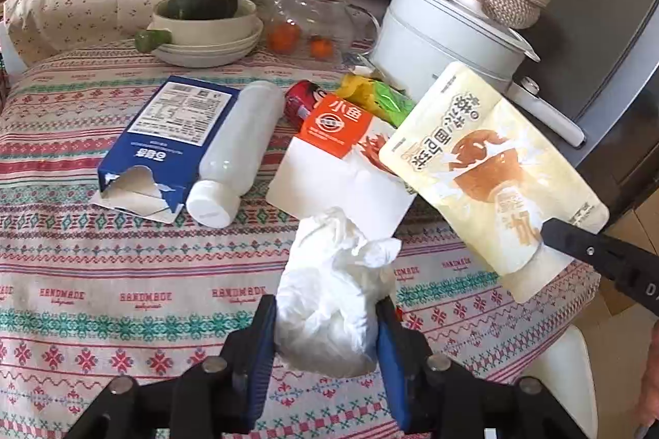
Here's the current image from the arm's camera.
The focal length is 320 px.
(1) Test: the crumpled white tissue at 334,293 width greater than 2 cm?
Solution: yes
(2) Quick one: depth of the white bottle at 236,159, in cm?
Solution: 24.1 cm
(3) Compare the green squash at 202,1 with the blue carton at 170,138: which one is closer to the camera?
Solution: the blue carton
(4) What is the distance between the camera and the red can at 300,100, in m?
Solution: 0.306 m
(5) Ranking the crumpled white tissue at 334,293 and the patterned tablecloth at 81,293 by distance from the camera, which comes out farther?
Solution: the patterned tablecloth
